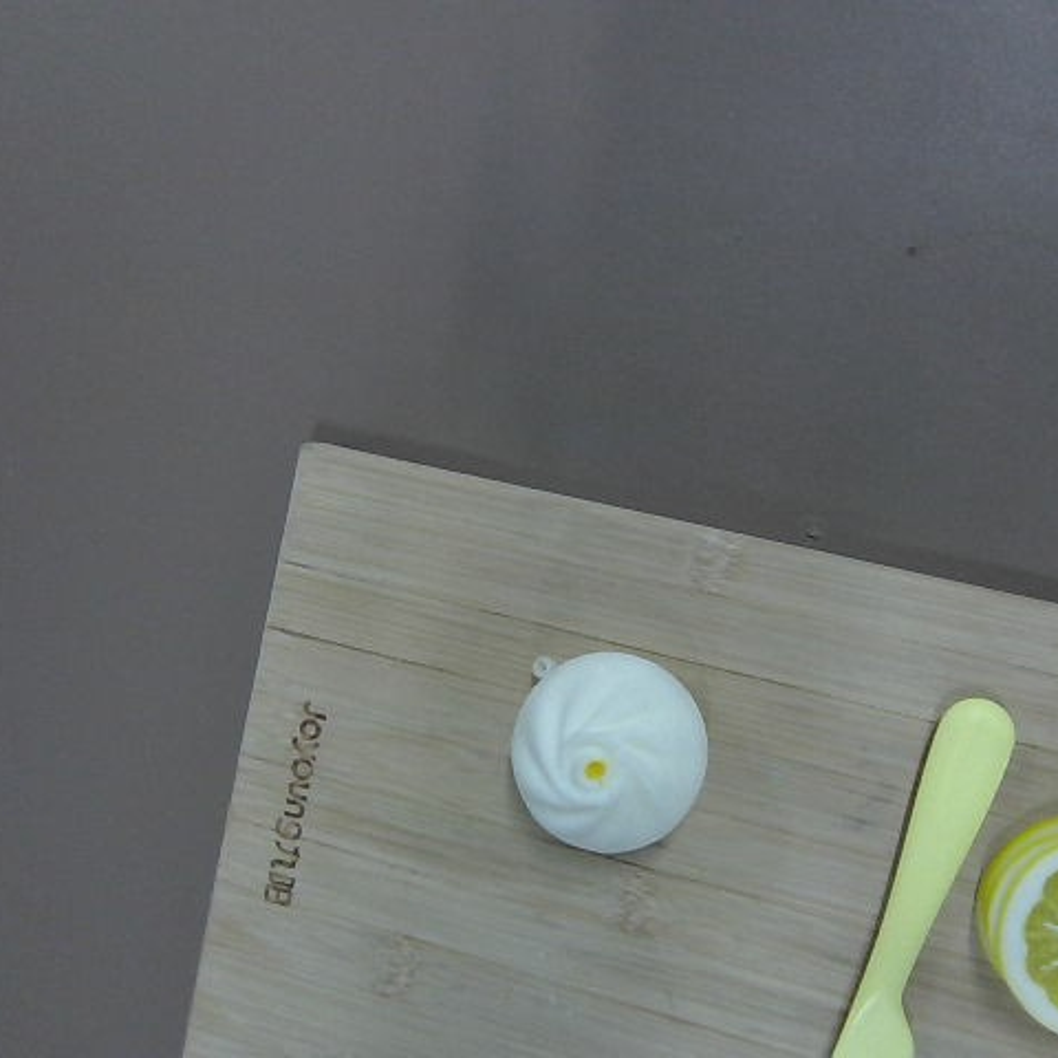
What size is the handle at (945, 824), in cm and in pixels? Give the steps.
True size ≈ 9.1 cm
Edges: (891, 987), (988, 699)
Size in pixels = √((988 - 891)² + (987 - 699)²) = 304 px
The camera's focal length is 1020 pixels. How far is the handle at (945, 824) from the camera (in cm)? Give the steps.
Depth = focal length × true size / size in pixels = 1020 × 9.1 / 304 = 30.5 cm
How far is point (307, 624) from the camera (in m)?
0.340
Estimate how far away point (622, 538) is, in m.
0.322
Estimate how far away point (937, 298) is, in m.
0.321
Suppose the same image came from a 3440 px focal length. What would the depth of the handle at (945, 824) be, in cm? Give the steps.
Depth = focal length × true size / size in pixels = 3440 × 9.1 / 304 = 103.0 cm
